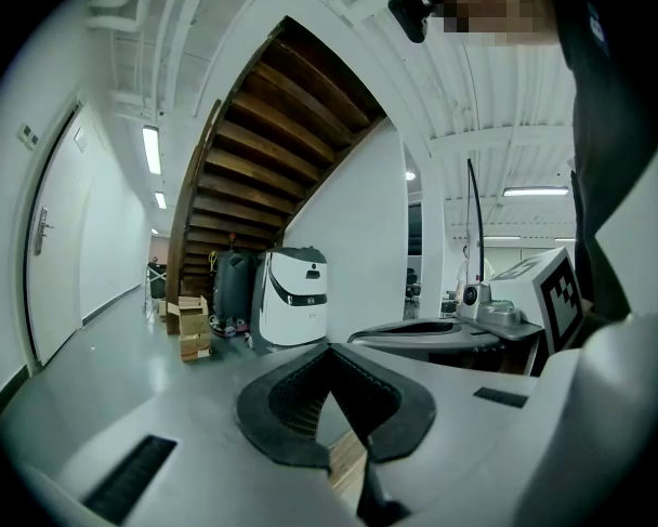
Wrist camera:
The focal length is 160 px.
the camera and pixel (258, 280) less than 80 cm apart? no
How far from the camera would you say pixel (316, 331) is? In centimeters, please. ~141.7 cm
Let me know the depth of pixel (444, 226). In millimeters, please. ~1770 mm
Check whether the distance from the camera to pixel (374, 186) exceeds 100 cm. yes
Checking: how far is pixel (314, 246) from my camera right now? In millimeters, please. ~1928 mm
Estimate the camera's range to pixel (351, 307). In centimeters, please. ~152.1 cm
